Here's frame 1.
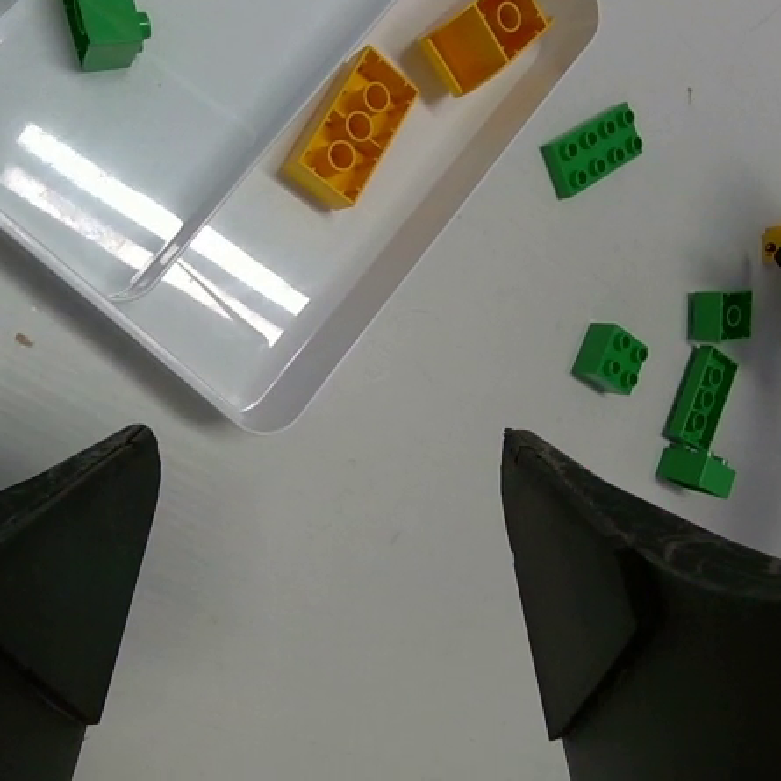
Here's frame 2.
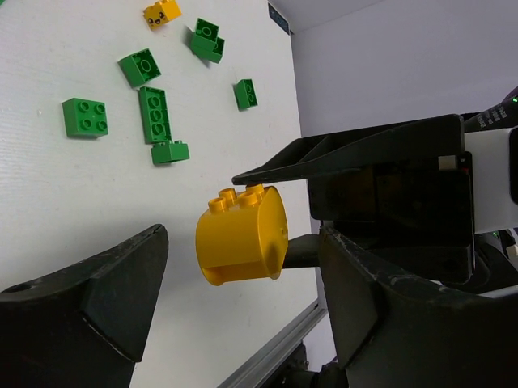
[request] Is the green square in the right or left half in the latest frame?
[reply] Left
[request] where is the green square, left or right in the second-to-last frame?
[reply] Right
